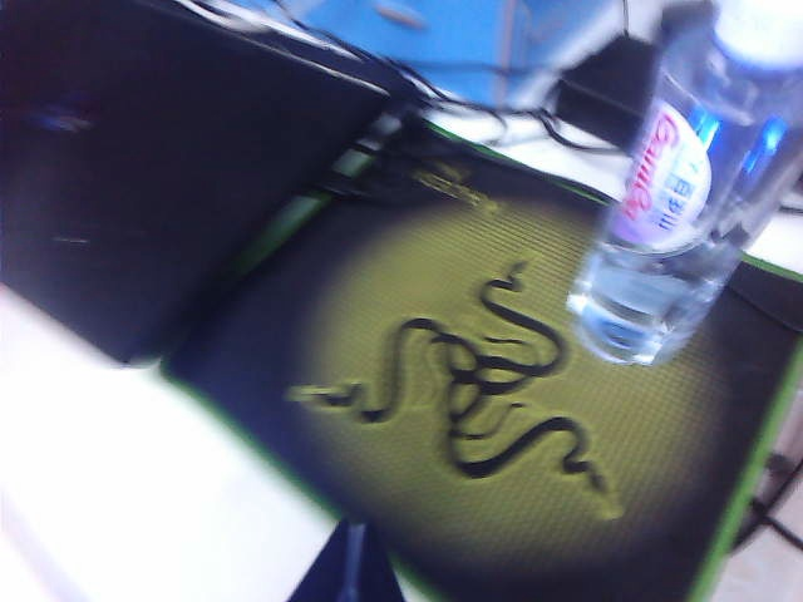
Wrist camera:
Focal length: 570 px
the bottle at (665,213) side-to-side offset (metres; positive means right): +0.10
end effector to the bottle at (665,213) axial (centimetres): 13
